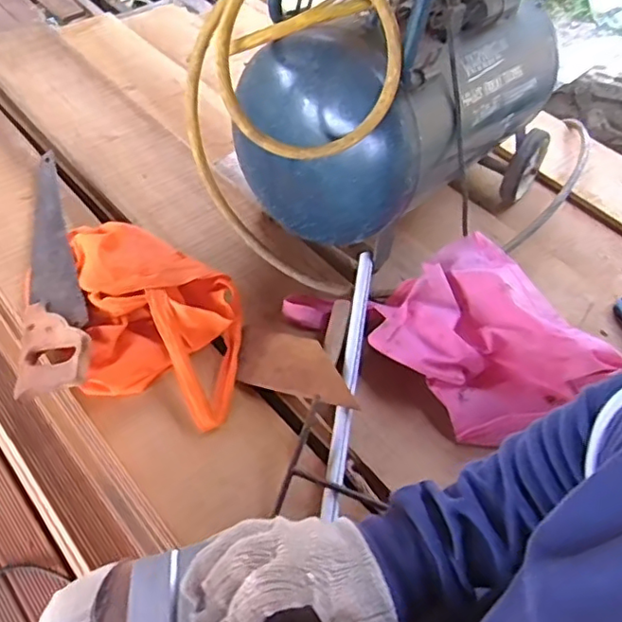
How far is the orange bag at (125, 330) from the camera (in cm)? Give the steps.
Edges: (24, 315), (235, 381)
Real size ≈ 30.3 cm
Apparent size = √((235 - 24)² + (381 - 315)²) = 221 px
Focal length ≈ 590 px
Depth = focal length · real size / apparent size = 590 · 30.3 / 221 = 80.9 cm
